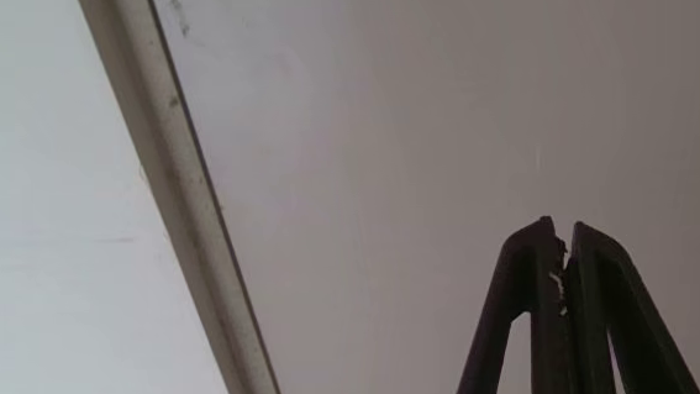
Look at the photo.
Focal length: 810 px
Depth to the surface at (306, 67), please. 613 mm
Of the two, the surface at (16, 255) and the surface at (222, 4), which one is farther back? the surface at (16, 255)
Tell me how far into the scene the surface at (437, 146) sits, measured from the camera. 633 mm
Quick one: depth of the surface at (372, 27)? 587 mm
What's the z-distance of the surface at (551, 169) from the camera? 630 mm
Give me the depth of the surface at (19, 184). 673 mm
